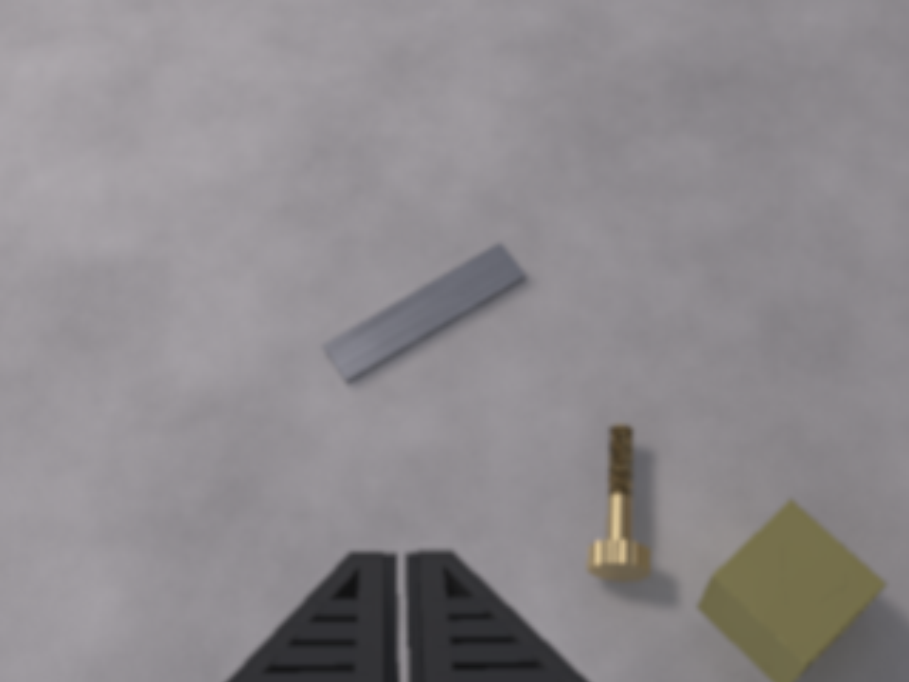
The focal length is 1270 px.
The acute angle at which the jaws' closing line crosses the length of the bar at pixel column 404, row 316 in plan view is 31°.
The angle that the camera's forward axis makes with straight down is 28°.
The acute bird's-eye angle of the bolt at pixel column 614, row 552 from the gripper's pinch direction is 83°.
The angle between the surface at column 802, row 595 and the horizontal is 0°.
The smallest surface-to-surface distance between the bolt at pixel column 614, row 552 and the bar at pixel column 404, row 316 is 7 centimetres.
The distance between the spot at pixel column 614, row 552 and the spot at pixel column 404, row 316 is 11 centimetres.
